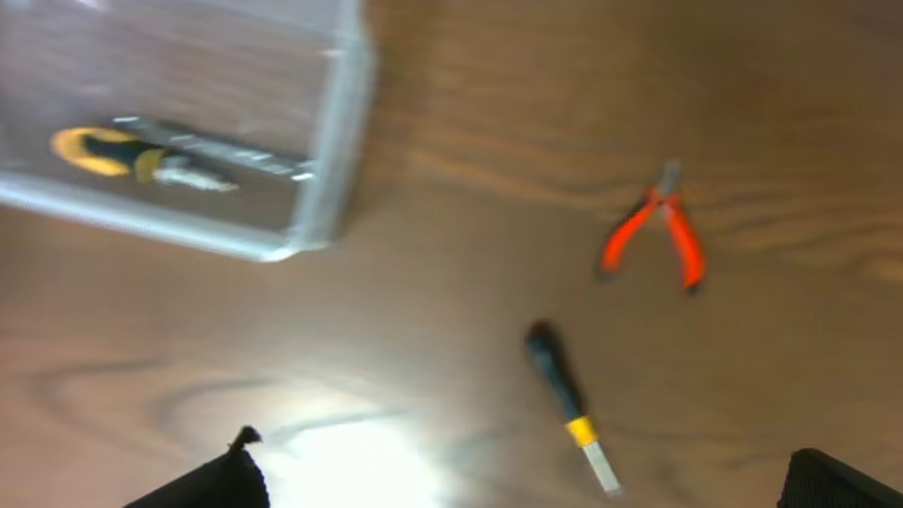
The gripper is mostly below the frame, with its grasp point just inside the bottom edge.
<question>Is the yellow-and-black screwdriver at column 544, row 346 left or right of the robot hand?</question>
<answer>Right.</answer>
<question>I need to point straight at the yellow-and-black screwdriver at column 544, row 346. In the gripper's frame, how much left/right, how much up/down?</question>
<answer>Right: 1.8 cm; down: 14.3 cm.</answer>
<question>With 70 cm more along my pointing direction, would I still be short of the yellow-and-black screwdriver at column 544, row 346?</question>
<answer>No.</answer>
